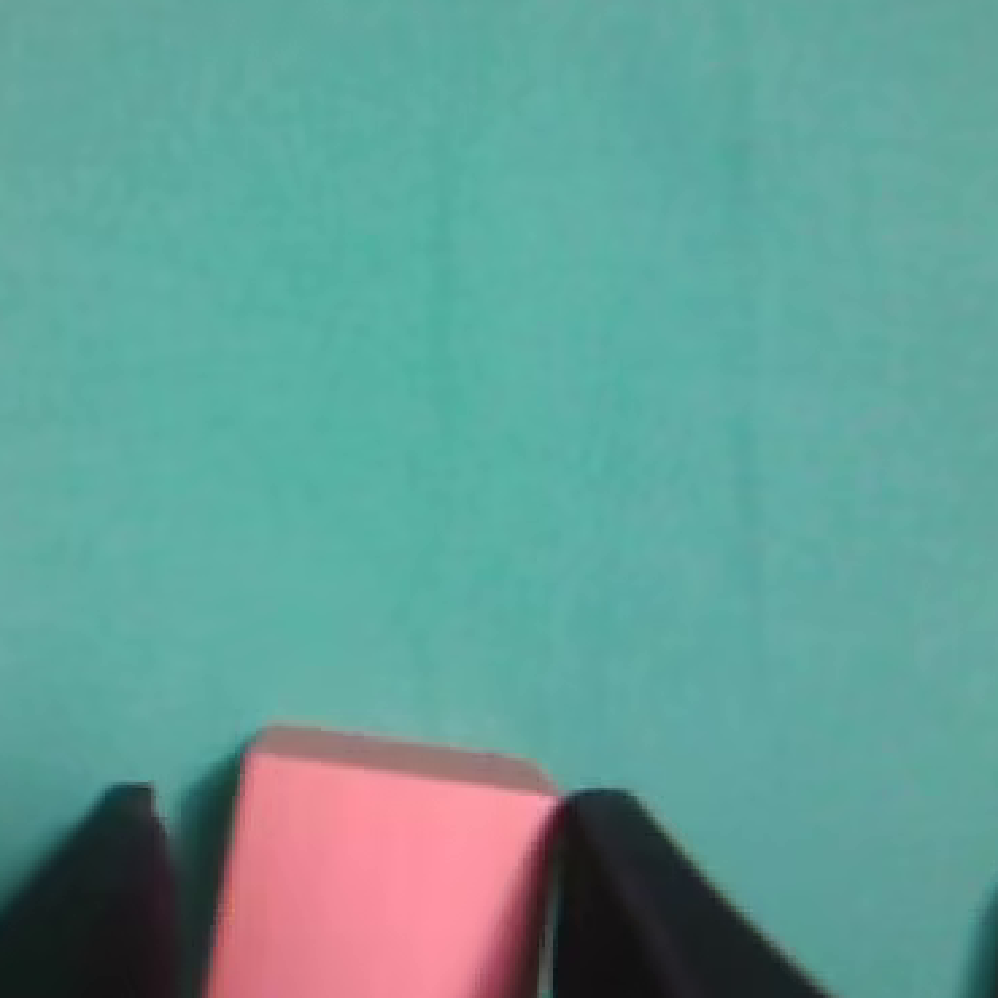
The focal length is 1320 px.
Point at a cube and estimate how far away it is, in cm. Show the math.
Location: (370, 931)
Opposite edges: (215, 908), (536, 954)
Apparent span = √((536 - 215)² + (954 - 908)²) = 324 px
Real span ≈ 2.9 cm
Depth = focal length · real span / apparent span = 1320 · 2.9 / 324 = 11.8 cm
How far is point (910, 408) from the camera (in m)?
0.15
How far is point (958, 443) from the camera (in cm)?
14.6
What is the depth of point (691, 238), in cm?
14.7
